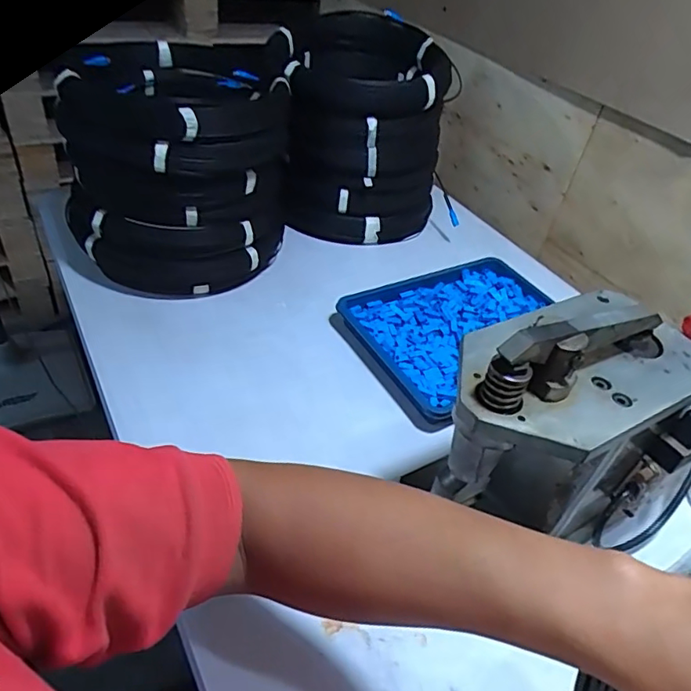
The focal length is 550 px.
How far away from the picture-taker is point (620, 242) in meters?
0.95

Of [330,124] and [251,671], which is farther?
[330,124]

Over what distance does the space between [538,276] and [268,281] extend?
1.459 ft

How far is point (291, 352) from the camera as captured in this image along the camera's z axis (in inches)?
28.58

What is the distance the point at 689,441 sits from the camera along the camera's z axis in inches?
18.99

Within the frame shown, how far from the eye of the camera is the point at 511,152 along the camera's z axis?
1.11 m

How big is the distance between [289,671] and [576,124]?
93.1 cm

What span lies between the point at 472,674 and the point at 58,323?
1.52 metres

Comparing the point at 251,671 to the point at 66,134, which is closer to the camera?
the point at 251,671

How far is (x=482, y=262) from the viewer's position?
0.88 meters

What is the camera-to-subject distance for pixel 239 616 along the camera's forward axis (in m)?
0.46

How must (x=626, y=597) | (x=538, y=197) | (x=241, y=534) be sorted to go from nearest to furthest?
(x=626, y=597), (x=241, y=534), (x=538, y=197)

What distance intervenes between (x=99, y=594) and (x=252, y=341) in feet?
1.57

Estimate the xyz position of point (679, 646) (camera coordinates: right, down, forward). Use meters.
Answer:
(0.143, 0.129, 0.233)

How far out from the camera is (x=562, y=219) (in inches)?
40.48

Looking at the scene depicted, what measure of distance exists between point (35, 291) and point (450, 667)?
1539mm

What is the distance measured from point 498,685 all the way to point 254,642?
0.21 meters

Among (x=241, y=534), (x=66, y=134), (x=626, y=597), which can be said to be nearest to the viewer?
(x=626, y=597)

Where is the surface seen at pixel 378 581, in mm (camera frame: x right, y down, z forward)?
(18, 129, 299)

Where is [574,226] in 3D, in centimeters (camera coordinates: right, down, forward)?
(42.2, -21.9, 100.7)

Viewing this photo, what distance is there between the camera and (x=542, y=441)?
384mm

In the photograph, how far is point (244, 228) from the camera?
0.73m

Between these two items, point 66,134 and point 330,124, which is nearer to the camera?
point 66,134
